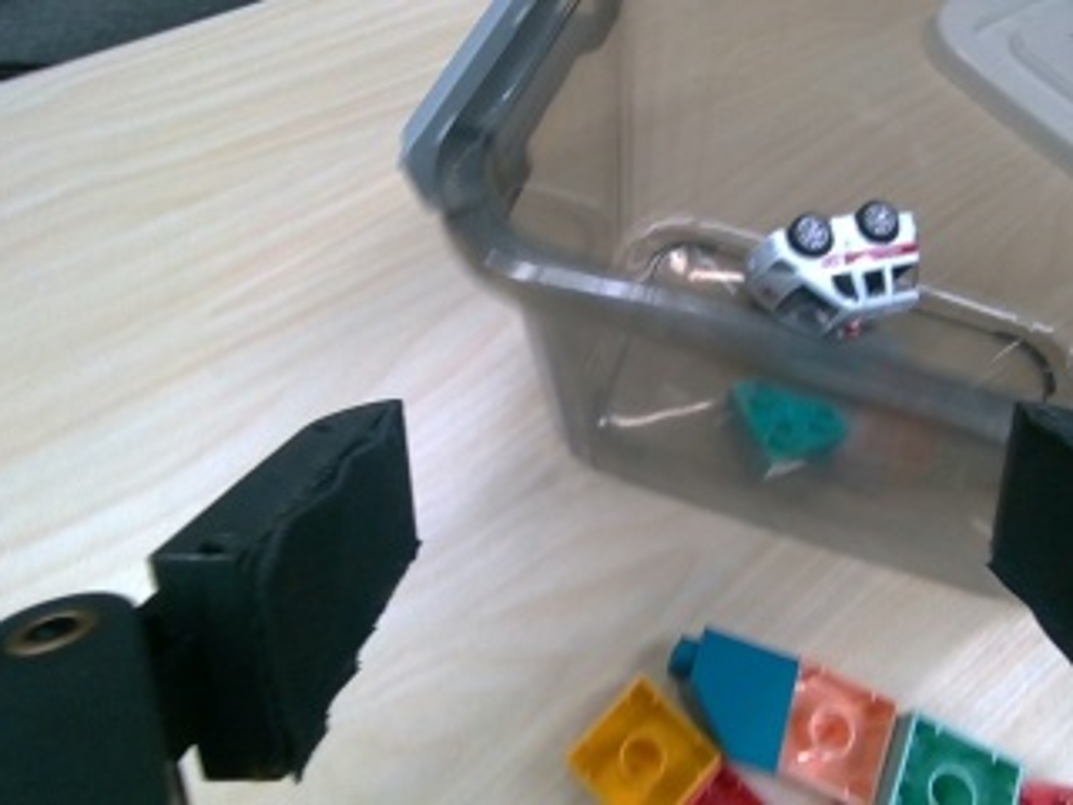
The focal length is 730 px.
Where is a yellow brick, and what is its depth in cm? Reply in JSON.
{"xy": [645, 763], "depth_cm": 20.3}
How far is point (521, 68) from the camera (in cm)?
17.9
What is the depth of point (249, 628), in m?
0.06
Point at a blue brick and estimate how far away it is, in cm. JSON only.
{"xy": [746, 685], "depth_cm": 20.3}
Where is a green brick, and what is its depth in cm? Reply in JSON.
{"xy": [947, 773], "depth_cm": 19.6}
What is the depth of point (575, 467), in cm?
26.5
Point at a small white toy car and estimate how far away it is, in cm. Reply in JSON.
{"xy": [836, 263], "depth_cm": 26.4}
